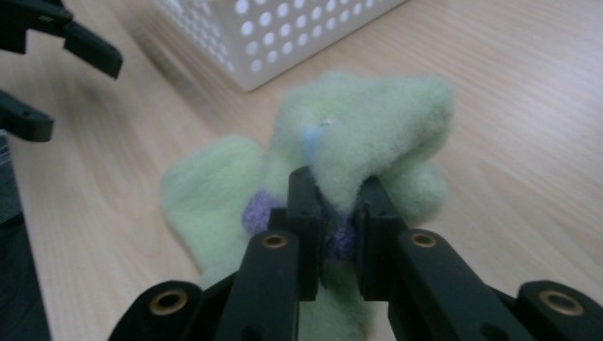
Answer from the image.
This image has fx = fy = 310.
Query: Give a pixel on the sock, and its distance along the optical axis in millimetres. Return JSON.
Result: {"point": [361, 134], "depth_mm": 90}
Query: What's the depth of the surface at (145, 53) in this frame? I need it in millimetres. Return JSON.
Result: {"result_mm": 295}
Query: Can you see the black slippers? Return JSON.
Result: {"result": false}
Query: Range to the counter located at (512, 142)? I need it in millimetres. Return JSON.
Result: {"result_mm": 200}
